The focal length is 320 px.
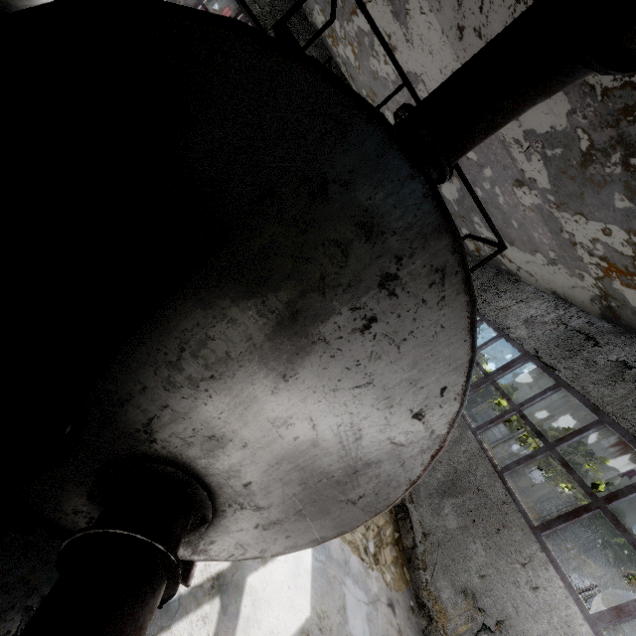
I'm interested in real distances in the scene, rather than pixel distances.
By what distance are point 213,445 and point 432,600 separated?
661cm

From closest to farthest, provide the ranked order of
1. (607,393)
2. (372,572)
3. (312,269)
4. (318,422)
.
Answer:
1. (312,269)
2. (318,422)
3. (372,572)
4. (607,393)

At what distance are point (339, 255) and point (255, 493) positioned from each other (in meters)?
1.85

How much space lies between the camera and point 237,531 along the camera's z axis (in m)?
2.52

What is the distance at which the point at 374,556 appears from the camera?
599 centimetres

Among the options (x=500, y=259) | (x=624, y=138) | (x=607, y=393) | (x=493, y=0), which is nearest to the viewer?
(x=624, y=138)

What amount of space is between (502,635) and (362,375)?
6.28 meters

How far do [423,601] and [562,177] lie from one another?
8.51m

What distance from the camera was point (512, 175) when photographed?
746 cm

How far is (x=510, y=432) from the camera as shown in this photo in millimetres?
47312

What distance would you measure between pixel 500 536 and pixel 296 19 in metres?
18.6

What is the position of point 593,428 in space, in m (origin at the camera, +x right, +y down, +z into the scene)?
(5.62, 2.26, 6.48)

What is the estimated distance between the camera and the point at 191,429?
2.13 m

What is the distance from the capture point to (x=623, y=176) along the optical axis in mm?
4789

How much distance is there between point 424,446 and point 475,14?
689 cm

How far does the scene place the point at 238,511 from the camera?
95.7 inches

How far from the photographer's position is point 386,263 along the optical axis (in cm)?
169

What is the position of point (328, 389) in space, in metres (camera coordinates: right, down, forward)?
(0.07, 0.45, 2.00)

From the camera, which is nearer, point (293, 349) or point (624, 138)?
point (293, 349)

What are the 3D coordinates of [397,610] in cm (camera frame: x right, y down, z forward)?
(141, 516, 561)

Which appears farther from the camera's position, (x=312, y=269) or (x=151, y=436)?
(x=151, y=436)

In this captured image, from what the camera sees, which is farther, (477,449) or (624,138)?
(477,449)

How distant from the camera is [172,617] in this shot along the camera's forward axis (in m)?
2.87
